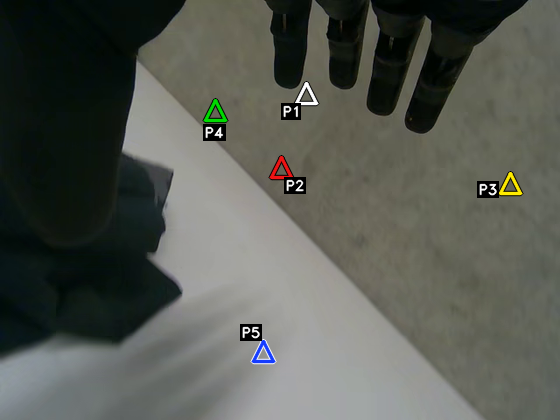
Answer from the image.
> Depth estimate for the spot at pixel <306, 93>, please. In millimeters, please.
The spot at pixel <306, 93> appears at a camera distance of 719 millimetres.
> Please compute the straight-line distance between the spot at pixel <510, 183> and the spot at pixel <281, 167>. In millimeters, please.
The Euclidean distance from the spot at pixel <510, 183> to the spot at pixel <281, 167> measures 423 millimetres.
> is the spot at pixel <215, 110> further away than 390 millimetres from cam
yes
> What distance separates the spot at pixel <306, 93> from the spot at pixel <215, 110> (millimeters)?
The 3D distance between the spot at pixel <306, 93> and the spot at pixel <215, 110> comes to 233 millimetres.
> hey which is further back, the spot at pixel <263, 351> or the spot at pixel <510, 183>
Looking at the spot at pixel <263, 351> and the spot at pixel <510, 183>, the one further back is the spot at pixel <510, 183>.
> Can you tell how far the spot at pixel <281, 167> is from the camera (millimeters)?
Relative to the camera, the spot at pixel <281, 167> sits at a depth of 750 millimetres.
